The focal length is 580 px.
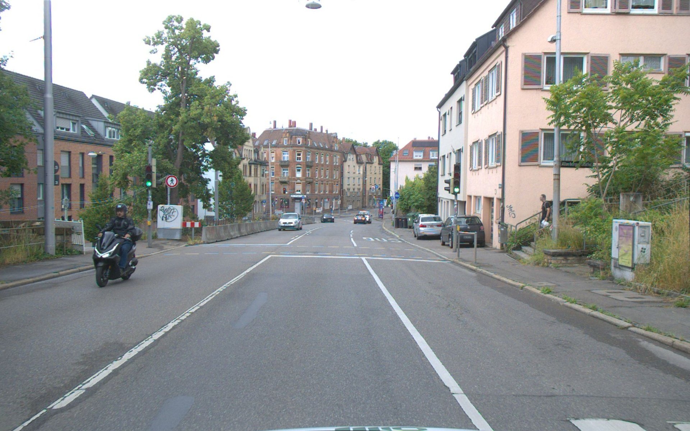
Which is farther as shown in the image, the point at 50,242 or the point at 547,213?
the point at 547,213

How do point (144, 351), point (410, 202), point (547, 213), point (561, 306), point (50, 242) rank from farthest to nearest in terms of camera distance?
point (410, 202) → point (547, 213) → point (50, 242) → point (561, 306) → point (144, 351)

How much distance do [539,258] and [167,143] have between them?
25486 mm

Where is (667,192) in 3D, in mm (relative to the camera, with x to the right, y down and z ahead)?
(12495, -723, 22843)

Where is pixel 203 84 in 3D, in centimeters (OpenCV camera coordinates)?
(-946, -780, 3724)

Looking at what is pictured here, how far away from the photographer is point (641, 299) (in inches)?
423

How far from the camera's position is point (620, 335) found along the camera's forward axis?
319 inches

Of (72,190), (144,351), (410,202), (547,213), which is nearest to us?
(144,351)

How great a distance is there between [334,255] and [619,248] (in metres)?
10.8

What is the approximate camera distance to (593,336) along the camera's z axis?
8.02 m

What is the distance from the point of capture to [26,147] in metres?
18.9

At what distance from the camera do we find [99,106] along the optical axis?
66292mm

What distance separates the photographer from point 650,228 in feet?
40.7

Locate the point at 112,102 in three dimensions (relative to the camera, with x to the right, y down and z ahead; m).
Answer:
(-28.85, -12.65, 70.22)

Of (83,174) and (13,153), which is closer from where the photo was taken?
(13,153)

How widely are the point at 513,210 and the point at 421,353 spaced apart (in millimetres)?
18268

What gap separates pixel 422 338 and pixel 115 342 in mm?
3781

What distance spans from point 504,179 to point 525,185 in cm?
91

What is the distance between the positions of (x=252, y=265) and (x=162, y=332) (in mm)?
9553

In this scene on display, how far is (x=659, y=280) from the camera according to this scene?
11517 mm

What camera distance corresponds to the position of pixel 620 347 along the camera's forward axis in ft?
24.0

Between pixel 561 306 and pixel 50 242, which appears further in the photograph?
pixel 50 242

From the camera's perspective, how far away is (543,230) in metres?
19.6
